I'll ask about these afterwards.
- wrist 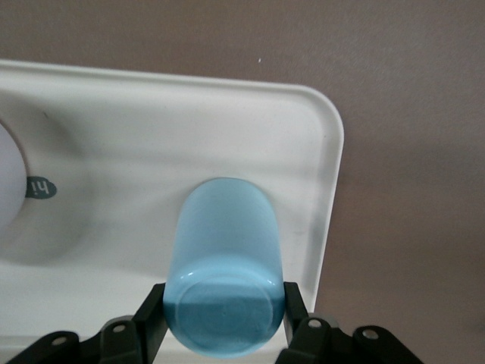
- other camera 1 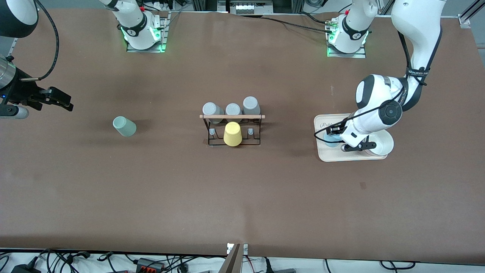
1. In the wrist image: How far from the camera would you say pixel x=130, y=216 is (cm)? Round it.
20 centimetres.
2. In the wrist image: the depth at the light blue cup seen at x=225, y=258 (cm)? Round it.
13 centimetres.
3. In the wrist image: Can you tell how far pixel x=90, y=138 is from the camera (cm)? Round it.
18 centimetres.
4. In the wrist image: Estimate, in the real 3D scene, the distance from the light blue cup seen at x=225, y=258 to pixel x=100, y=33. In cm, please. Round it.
15 centimetres.
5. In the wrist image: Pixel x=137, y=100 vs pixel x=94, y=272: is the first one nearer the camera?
Yes.
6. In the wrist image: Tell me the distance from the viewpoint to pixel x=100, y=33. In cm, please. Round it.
17 centimetres.
